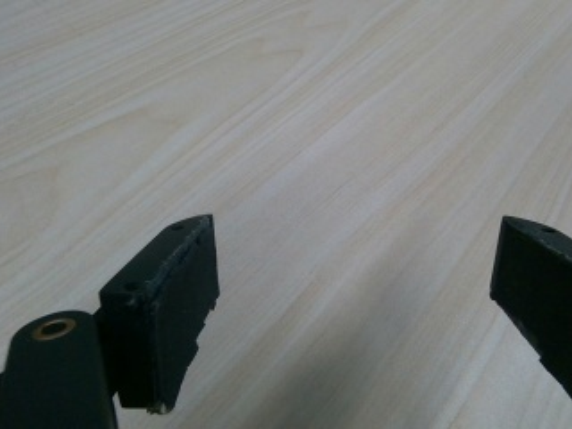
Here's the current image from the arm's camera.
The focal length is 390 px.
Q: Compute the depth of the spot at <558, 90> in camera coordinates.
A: 21cm
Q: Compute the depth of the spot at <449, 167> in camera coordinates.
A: 18cm
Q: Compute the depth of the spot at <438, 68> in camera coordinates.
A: 21cm
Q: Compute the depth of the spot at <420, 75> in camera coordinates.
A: 21cm
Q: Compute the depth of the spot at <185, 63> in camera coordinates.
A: 20cm
